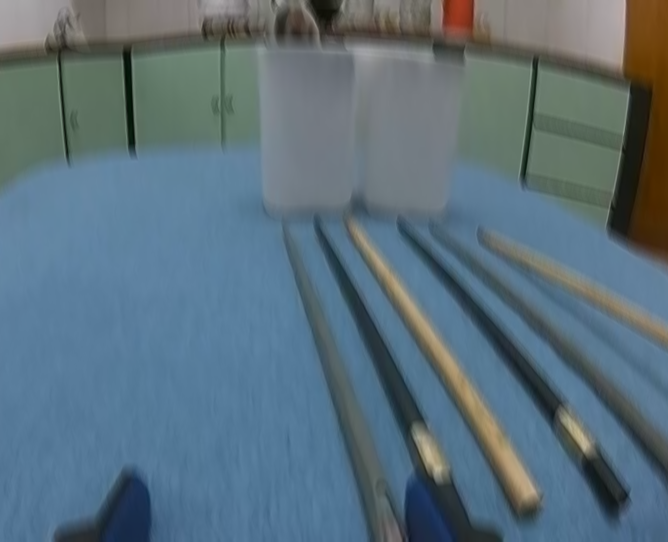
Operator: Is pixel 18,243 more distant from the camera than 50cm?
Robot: no
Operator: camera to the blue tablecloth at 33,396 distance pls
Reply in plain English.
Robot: Maybe 14.6cm.
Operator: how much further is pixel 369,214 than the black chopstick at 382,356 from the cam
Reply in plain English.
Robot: About 18.2cm further away.
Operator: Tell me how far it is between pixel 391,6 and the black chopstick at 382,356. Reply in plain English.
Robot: Close to 233.4cm.
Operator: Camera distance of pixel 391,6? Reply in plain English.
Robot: The depth is 210.4cm.
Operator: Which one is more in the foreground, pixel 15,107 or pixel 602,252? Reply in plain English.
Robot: It's pixel 602,252.
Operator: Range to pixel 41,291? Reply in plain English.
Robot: Pixel 41,291 sits about 22.2cm away.
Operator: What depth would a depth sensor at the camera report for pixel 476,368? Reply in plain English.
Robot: The depth is 18.1cm.
